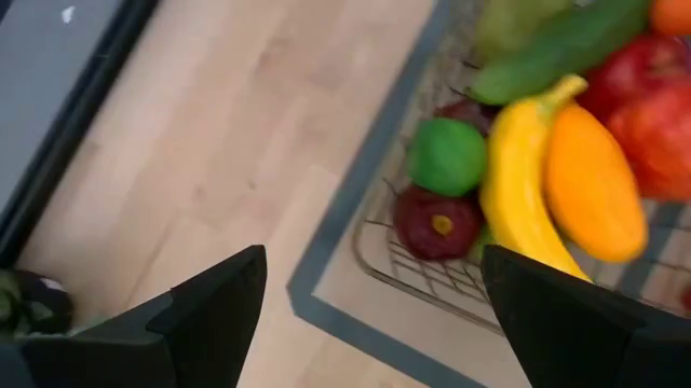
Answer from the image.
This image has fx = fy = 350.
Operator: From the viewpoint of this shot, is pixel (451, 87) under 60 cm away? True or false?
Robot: True.
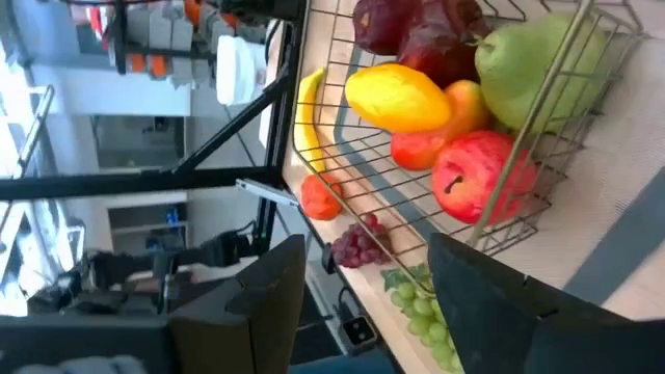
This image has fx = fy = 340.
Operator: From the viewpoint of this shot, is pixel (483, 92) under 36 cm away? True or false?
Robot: True.
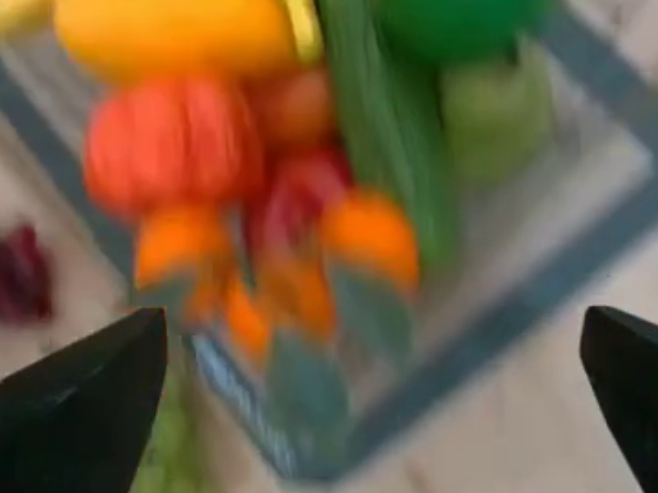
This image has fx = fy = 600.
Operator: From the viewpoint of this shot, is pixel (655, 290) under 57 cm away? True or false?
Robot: True.
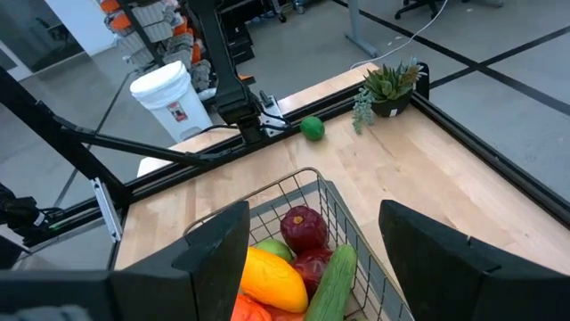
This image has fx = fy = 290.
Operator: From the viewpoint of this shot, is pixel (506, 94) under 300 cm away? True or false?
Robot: True.
